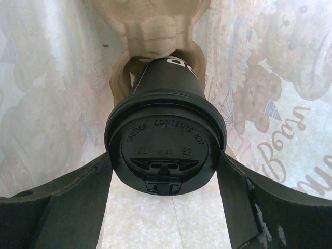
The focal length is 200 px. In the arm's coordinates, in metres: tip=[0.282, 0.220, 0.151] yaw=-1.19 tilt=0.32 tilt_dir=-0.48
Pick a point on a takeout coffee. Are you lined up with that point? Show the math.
Takeout coffee: pixel (166, 148)
Where the gripper would land: (164, 152)
Error right in the image ≈ -0.003 m
Error up in the image ≈ 0.020 m
Image right, in the arm's axes = (cos(yaw), sin(yaw)) = (cos(-1.19), sin(-1.19)) = (0.372, -0.928)
Image up, in the arm's axes = (-sin(yaw), cos(yaw)) = (0.928, 0.372)
Move = error right * image right + error up * image up = -0.003 * (0.372, -0.928) + 0.020 * (0.928, 0.372) = (0.017, 0.010) m
New position = tip + move = (0.282, 0.220) + (0.017, 0.010) = (0.299, 0.230) m
Length of the move = sqrt(0.017^2 + 0.010^2) = 0.01972 m
Lined up (within 0.02 m)? 0.01972 < 0.02, so yes
